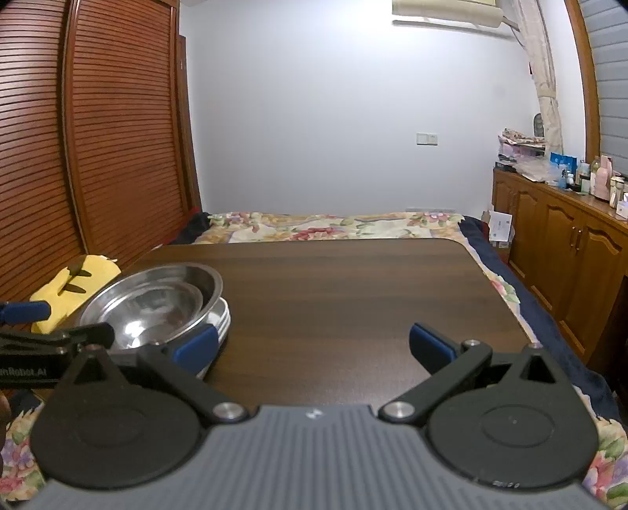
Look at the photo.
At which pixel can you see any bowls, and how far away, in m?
157,302, 0.3 m
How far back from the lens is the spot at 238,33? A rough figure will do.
Looks like 1.8 m.
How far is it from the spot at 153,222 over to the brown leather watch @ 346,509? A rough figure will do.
This image doesn't seem to have a brown leather watch in it.
